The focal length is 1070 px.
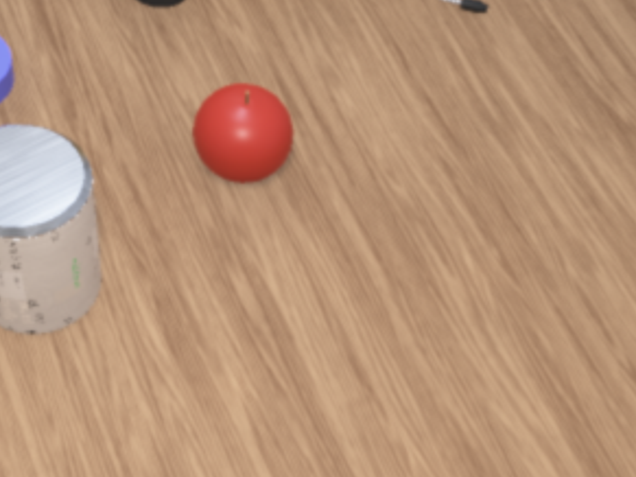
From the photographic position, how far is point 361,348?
0.665 metres

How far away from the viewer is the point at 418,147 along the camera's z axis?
0.761 meters

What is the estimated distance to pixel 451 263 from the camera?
2.325 ft

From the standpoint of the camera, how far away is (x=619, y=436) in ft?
2.137
